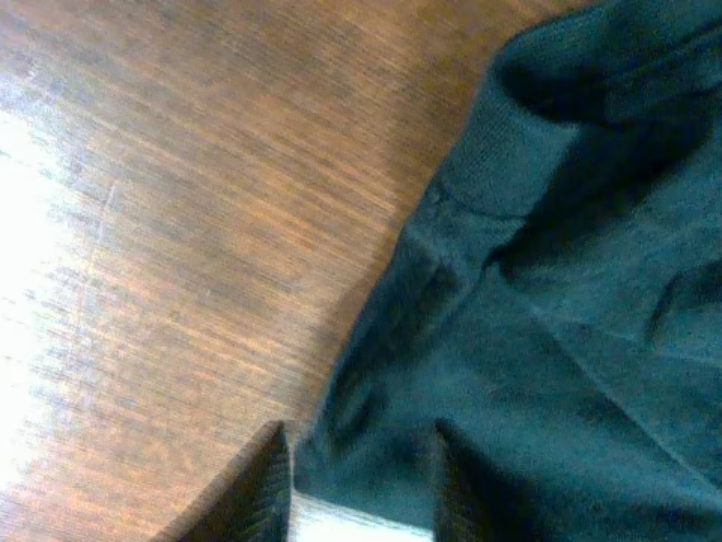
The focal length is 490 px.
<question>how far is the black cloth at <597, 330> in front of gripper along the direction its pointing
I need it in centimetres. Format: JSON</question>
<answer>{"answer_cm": 2.0}</answer>
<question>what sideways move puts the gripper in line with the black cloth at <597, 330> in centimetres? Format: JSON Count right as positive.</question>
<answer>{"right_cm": 5.2}</answer>
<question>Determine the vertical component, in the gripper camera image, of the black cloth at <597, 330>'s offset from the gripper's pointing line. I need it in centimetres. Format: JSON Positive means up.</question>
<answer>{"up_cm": 1.3}</answer>
